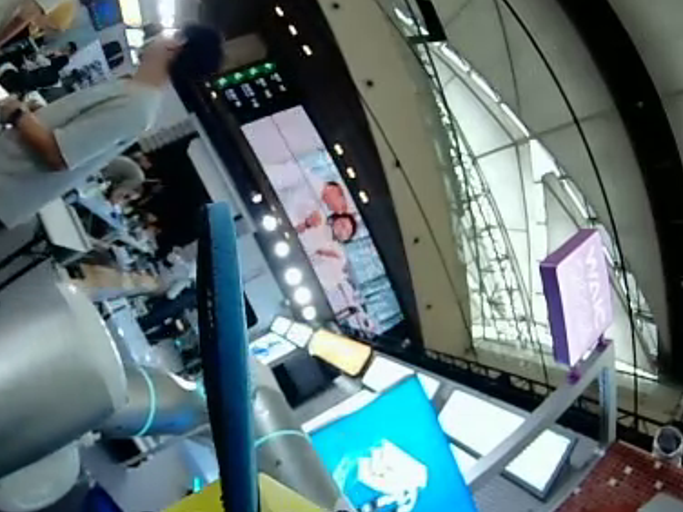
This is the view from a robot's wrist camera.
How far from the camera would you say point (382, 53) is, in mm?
The camera sees point (382, 53) at a depth of 6114 mm.
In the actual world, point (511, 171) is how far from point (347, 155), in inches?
From point (511, 171) to point (347, 155) it is 116.8 in.
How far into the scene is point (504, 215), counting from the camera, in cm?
Point (504, 215) lies at roughly 611.7 cm from the camera.
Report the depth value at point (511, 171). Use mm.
Relative to the camera, point (511, 171) sits at a depth of 5729 mm.
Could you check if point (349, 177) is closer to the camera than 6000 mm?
No
